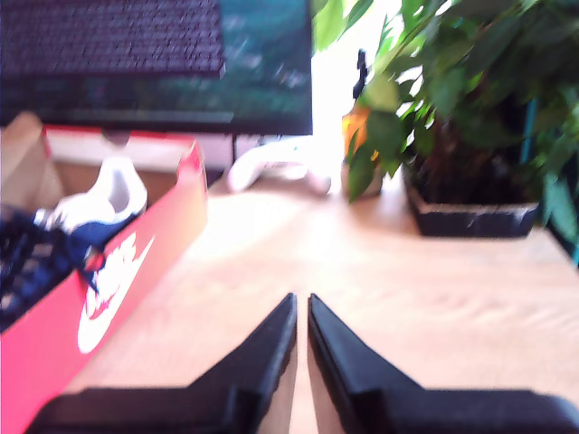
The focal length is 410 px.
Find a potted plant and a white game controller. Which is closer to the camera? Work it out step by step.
Potted plant: pixel (491, 92), depth ≈ 41.1 cm
White game controller: pixel (284, 154), depth ≈ 61.2 cm
Compare the depths: 41.1 < 61.2
Closer to the camera: potted plant
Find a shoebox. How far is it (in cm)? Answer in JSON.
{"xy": [51, 163], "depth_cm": 53.0}
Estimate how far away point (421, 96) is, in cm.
42.7
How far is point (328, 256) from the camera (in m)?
0.445
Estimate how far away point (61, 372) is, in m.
0.291
